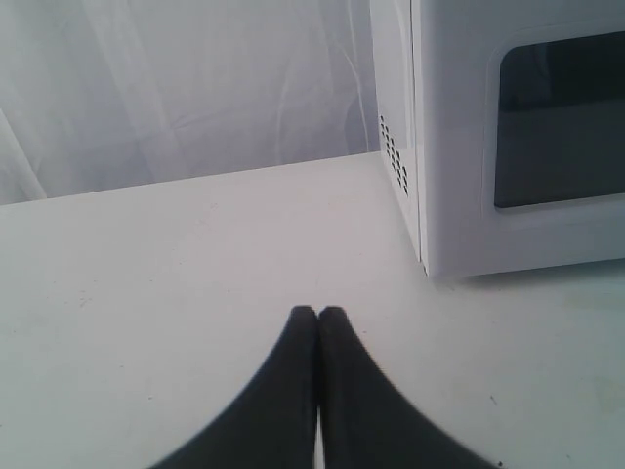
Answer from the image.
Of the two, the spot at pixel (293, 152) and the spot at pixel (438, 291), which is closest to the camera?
the spot at pixel (438, 291)
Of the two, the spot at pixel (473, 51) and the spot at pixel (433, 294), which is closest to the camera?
the spot at pixel (473, 51)
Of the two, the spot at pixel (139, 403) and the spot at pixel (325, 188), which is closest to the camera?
the spot at pixel (139, 403)
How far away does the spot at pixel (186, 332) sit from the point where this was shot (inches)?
around 15.5 in
